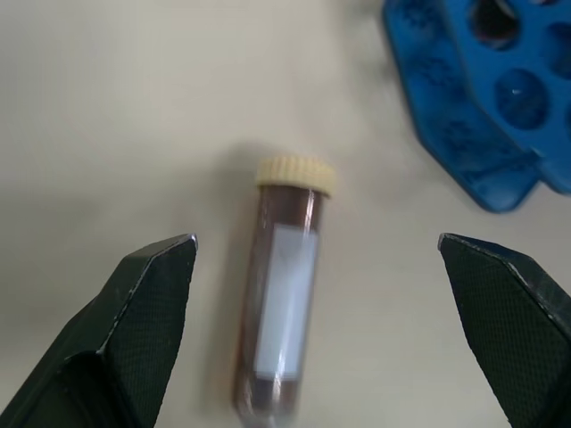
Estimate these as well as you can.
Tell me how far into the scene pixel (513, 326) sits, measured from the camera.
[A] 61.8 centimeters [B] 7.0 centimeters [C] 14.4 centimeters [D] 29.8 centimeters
[B]
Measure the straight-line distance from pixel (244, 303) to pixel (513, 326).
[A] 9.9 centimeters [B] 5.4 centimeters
[A]
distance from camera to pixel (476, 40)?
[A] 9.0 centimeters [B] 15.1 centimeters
[B]
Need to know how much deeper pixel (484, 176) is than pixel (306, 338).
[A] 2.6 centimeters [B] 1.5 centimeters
[A]
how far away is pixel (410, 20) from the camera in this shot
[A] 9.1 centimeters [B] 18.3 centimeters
[B]
